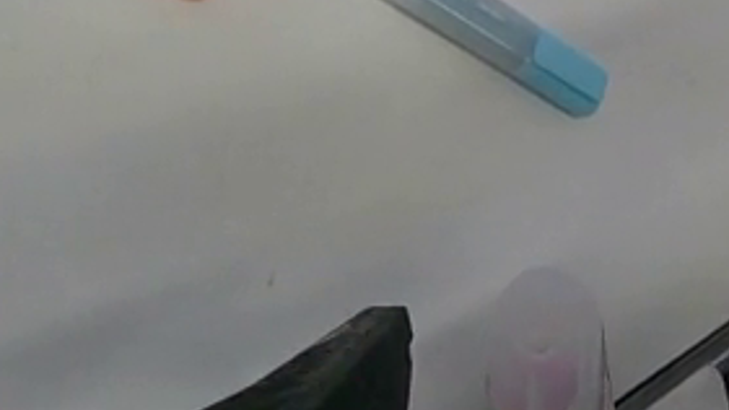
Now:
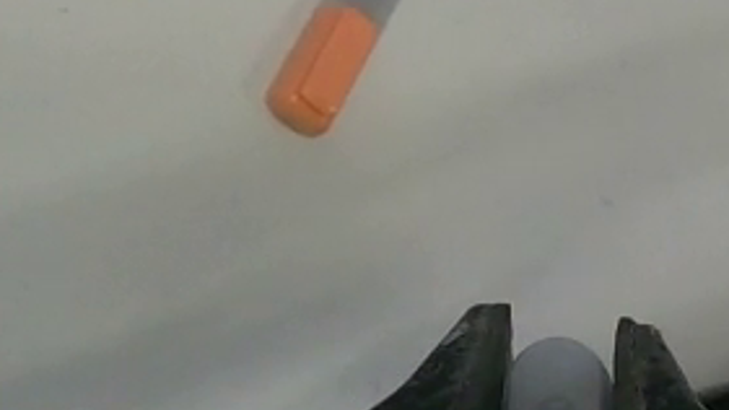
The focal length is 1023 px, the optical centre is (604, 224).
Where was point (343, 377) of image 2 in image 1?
[227, 271]
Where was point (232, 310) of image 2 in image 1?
[90, 189]
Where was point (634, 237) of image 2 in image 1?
[578, 135]
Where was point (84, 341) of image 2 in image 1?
out of view
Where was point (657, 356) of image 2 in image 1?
on the gripper
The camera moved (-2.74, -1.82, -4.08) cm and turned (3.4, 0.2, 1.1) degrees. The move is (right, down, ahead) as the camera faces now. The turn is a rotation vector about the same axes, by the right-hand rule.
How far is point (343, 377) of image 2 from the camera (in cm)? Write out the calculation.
Match in image 1: (227, 271)
Lens distortion: small
Corrected for the turn = (227, 271) rotated by (-3.4, -0.2, -1.1) degrees = (223, 339)
Parallax in x = 223 − 343 = -120 px
Pixels from centre = 223 − 604 = -381 px
Depth = (focal length × move right − pixels from centre × move ahead) ÷ parallax = (1023 × (-2.74) − (-381) × (-4.08)) ÷ (-120) = (-2803.02 − 1554.48) ÷ (-120) = -4357.5 ÷ (-120) = 36.3 cm
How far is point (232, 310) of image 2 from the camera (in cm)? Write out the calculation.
Match in image 1: (90, 189)
Lens distortion: small
Corrected for the turn = (90, 189) rotated by (-3.4, -0.2, -1.1) degrees = (86, 260)
Parallax in x = 86 − 232 = -146 px
Pixels from centre = 86 − 604 = -518 px
Depth = (focal length × move right − pixels from centre × move ahead) ÷ parallax = (1023 × (-2.74) − (-518) × (-4.08)) ÷ (-146) = (-2803.02 − 2113.44) ÷ (-146) = -4916.46 ÷ (-146) = 33.7 cm
